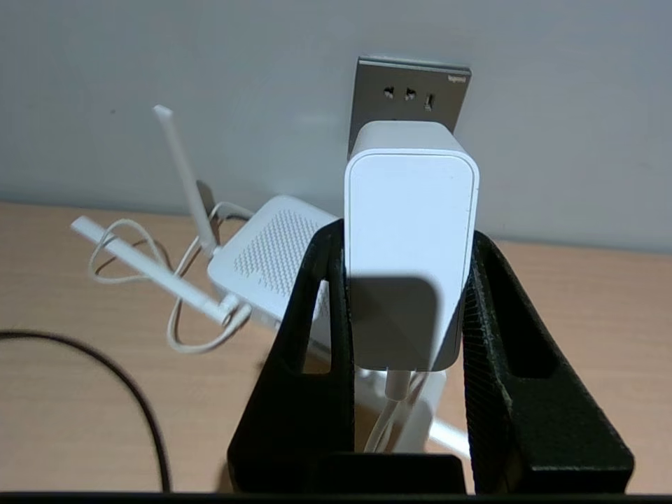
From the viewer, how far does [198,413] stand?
0.362 metres

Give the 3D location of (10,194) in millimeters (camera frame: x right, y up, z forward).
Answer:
(-310, 55, 447)

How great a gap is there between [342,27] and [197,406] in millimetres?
310

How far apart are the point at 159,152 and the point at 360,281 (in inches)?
14.06

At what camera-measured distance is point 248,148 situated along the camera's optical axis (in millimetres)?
409

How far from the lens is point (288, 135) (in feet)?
1.307

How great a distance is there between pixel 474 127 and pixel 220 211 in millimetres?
258

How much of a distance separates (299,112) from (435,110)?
0.368 ft

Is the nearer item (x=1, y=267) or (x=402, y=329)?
(x=402, y=329)

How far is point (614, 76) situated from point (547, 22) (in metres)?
0.083

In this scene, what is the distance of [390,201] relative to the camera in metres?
0.100

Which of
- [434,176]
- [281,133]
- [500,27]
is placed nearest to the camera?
[434,176]

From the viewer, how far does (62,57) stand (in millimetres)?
343

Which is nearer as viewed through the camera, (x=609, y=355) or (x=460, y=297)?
(x=460, y=297)

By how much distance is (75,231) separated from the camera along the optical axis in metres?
0.479

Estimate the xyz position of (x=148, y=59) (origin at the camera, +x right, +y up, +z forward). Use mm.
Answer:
(-139, 144, 345)

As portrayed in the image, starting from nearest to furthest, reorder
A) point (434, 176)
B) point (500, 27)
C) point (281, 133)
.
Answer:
point (434, 176) → point (500, 27) → point (281, 133)

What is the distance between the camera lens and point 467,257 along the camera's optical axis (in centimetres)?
10.5

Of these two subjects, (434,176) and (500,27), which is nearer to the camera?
(434,176)

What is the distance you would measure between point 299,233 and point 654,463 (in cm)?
34.7

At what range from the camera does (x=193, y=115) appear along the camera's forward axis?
38.3 centimetres

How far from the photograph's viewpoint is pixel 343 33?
0.331m

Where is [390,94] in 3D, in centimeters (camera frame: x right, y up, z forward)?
(4.5, 12.9, 36.8)
